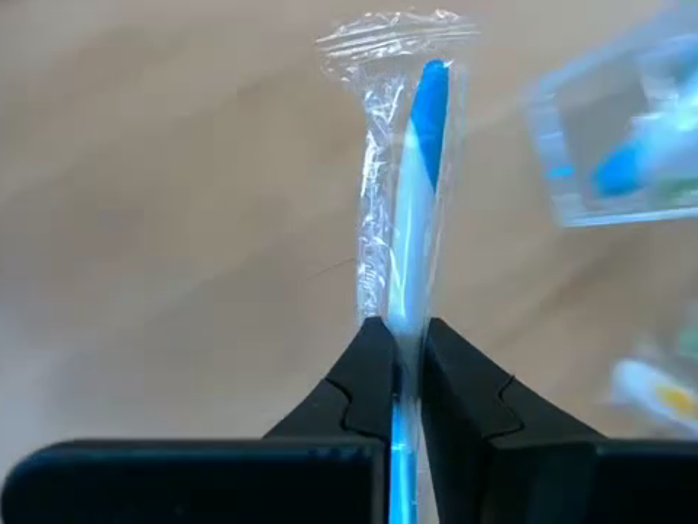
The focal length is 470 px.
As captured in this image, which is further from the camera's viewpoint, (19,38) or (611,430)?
(611,430)

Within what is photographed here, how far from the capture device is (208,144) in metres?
0.137

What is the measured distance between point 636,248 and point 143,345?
179 millimetres

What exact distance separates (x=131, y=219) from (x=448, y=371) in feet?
0.323

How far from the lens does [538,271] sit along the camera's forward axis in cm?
16.8

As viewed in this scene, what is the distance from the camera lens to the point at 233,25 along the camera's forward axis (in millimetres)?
140

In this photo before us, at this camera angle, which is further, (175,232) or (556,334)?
(556,334)

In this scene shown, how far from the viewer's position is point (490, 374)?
0.076m

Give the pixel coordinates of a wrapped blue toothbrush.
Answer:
(416,220)

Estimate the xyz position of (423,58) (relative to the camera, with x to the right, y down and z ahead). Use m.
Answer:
(0.025, -0.068, 0.157)

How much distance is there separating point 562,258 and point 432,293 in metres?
0.054

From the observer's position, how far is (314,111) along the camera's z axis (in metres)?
0.146

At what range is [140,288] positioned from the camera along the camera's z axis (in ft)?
0.430

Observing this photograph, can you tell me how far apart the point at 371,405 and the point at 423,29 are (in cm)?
13.6

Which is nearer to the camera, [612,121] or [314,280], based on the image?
[314,280]

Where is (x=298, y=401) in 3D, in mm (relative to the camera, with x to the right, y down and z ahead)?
(-15, 42, 143)

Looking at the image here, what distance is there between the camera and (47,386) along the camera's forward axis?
0.124 m

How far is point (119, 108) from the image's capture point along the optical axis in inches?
5.14
